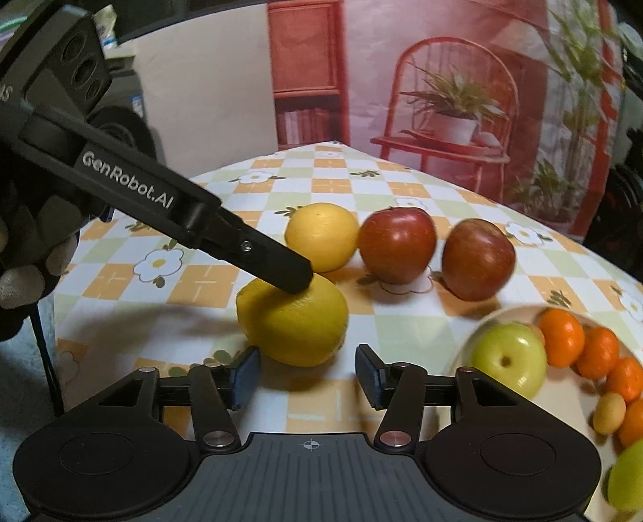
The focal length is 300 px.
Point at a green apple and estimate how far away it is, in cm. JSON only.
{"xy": [507, 352], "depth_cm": 12.3}
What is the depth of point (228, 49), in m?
0.869
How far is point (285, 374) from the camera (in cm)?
17.5
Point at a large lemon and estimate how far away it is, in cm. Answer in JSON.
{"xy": [302, 329], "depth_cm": 14.3}
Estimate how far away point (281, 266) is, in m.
0.131
